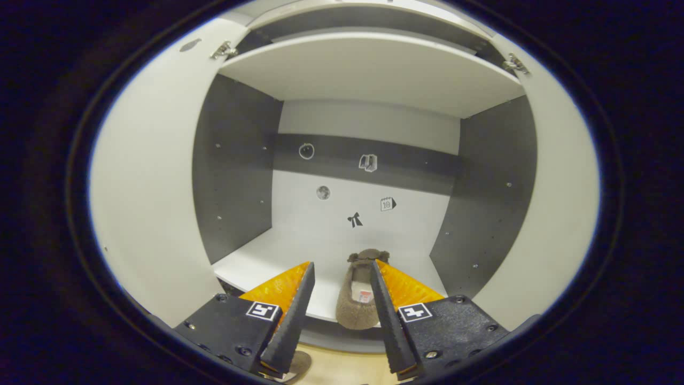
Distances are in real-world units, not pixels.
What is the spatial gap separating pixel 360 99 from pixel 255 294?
44.8 centimetres

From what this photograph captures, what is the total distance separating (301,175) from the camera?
44.1cm

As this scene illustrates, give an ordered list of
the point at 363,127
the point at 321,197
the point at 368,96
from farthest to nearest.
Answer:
the point at 321,197 → the point at 363,127 → the point at 368,96

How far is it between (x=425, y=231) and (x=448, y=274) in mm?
152

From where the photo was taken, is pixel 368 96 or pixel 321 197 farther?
pixel 321 197

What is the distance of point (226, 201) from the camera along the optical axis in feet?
0.966

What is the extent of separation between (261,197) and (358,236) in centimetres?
28.9

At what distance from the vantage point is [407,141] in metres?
0.366

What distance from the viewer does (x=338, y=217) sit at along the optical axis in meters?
0.448

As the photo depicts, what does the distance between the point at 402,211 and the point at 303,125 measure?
359 mm

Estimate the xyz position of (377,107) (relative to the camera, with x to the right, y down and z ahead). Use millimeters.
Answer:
(83, -248, 358)

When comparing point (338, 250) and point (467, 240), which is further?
point (338, 250)

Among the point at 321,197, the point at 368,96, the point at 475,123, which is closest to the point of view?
the point at 475,123

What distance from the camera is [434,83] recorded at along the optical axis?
19.5 centimetres

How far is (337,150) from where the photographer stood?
0.406m

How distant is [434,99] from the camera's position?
0.258 m

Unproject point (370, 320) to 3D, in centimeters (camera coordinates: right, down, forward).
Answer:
(3.4, 17.0, 15.5)

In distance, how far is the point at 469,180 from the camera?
28.2 cm

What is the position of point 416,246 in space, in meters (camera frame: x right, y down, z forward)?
(0.200, 0.155, 0.421)

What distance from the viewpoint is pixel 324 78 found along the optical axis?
0.826 ft

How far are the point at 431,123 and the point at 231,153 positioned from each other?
0.456 m

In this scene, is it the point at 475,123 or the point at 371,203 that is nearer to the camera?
the point at 475,123

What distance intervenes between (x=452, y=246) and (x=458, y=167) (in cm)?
21.0
